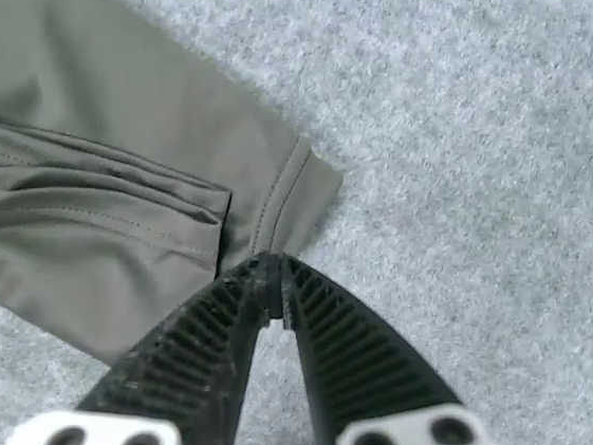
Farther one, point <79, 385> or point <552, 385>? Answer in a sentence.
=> Point <552, 385> is further.
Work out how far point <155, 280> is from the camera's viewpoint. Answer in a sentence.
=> I'd say 222 mm.
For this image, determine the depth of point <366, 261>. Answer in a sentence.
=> I'd say 239 mm.
